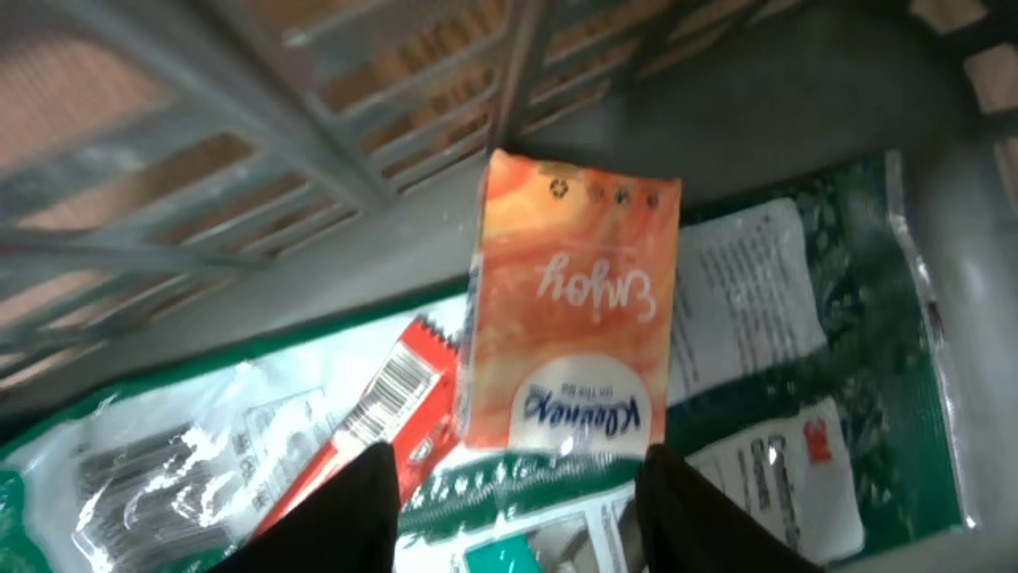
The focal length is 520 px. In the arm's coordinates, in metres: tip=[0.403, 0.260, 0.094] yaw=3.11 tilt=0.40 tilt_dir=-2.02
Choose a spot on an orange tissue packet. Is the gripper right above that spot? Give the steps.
Orange tissue packet: pixel (575, 303)
Where the gripper would land: (488, 418)
Gap right in the picture ~ 0.020 m
Gap up in the picture ~ 0.028 m
Picture right, in the arm's axes = (cos(yaw), sin(yaw)) = (cos(3.11), sin(3.11)) = (-1.000, 0.032)
Picture up, in the arm's axes = (-sin(yaw), cos(yaw)) = (-0.032, -1.000)
Move = gap right * picture right + gap up * picture up = 0.020 * (-1.000, 0.032) + 0.028 * (-0.032, -1.000) = (-0.021, -0.027) m
Target = tip + move = (0.403, 0.260) + (-0.021, -0.027) = (0.382, 0.233) m
Distance to move = sqrt((-0.021)**2 + (-0.027)**2) = 0.034 m
Lined up (within 0.02 m)? 0.034 >= 0.02, so no
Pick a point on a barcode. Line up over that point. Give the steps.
Barcode: pixel (390, 397)
Where the gripper would land: (488, 418)
Gap right in the picture ~ -0.025 m
Gap up in the picture ~ -0.002 m
Picture right, in the arm's axes = (cos(yaw), sin(yaw)) = (cos(3.11), sin(3.11)) = (-1.000, 0.032)
Picture up, in the arm's axes = (-sin(yaw), cos(yaw)) = (-0.032, -1.000)
Move = gap right * picture right + gap up * picture up = -0.025 * (-1.000, 0.032) + (-0.002) * (-0.032, -1.000) = (0.025, 0.001) m
Target = tip + move = (0.403, 0.260) + (0.025, 0.001) = (0.428, 0.261) m
Distance to move = sqrt(0.025**2 + 0.001**2) = 0.025 m
Already lined up (within 0.02 m)? 0.025 >= 0.02, so no
